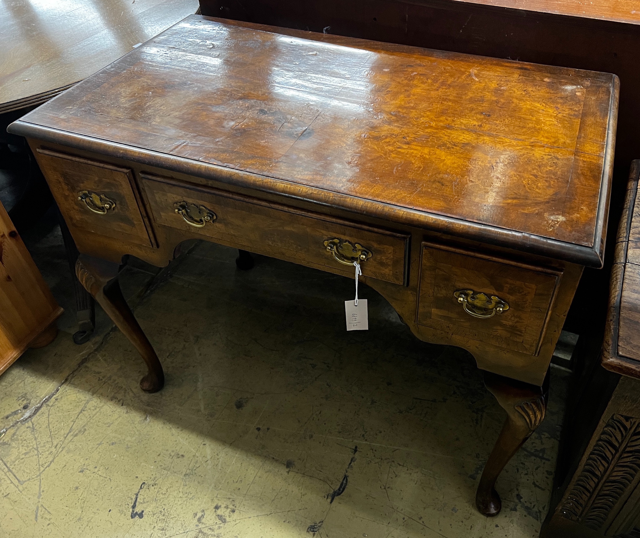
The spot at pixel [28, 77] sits 1.734 m from the camera.
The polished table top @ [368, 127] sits 1.332 m from the camera.
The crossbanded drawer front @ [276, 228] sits 1.305 m from the camera.
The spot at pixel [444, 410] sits 1.712 m from the camera.
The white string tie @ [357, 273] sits 1.283 m from the camera.
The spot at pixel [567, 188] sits 1.190 m from the camera.
